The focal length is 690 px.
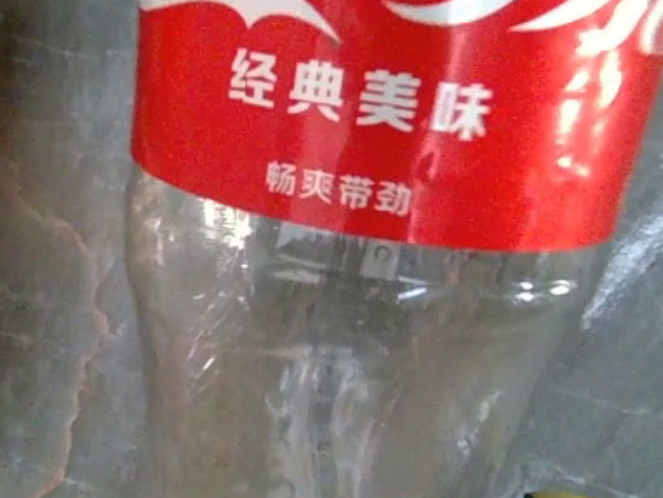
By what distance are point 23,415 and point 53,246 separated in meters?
0.04

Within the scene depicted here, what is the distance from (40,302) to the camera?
0.14m

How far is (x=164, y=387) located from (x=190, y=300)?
2.1cm

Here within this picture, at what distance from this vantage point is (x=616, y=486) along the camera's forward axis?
135 mm

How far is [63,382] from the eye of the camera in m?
0.14

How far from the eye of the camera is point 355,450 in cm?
13.4

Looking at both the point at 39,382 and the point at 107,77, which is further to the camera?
the point at 39,382

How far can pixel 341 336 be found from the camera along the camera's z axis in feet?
0.43

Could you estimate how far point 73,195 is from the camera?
13.2 cm

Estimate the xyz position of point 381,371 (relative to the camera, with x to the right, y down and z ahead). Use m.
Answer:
(0.009, 0.023, 0.130)

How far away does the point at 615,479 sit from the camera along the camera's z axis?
13.4 centimetres

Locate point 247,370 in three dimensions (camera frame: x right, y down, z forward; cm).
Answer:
(-1.7, 2.4, 13.5)

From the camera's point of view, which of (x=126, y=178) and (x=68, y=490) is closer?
(x=126, y=178)

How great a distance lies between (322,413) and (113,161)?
0.06 meters

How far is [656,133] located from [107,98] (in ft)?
0.31

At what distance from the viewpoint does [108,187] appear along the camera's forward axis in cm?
13.1

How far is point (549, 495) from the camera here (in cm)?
8.9

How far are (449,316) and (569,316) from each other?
21mm

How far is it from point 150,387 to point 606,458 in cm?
9.2

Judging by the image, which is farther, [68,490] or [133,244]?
[68,490]

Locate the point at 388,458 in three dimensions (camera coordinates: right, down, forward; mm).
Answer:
(11, 41, 134)
